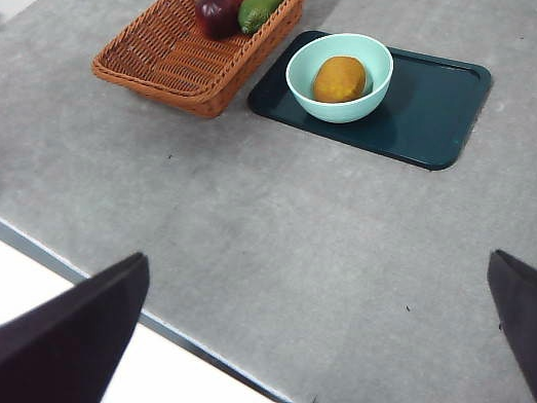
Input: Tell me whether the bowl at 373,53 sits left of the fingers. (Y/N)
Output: N
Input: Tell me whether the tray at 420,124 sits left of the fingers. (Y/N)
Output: N
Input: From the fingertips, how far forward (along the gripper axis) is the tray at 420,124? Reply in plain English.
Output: The forward distance from the fingertips along the gripper's axis to the tray at 420,124 is 39.6 cm.
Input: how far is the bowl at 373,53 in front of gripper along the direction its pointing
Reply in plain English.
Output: The forward offset of the bowl at 373,53 from the gripper's fingertips along the approach axis is 44.2 cm.
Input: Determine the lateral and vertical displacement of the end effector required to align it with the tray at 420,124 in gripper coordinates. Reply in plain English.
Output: The sideways and vertical offset from the gripper's axis to the tray at 420,124 is 11.5 cm right and 8.6 cm down.
